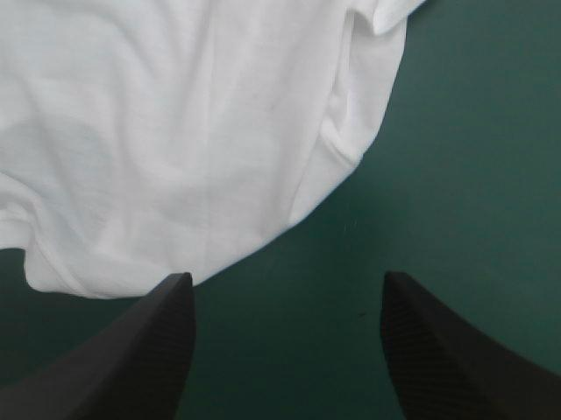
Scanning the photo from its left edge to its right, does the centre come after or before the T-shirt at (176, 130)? after
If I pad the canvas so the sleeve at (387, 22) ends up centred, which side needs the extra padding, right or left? right
